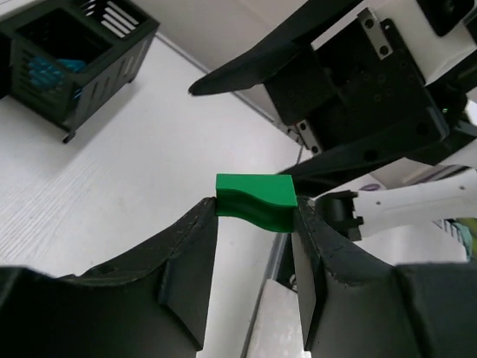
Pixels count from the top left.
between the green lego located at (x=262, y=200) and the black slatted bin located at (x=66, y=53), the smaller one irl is the green lego.
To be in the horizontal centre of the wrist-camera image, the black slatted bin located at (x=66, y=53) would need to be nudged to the right.
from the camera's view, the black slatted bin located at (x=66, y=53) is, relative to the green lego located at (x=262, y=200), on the left.
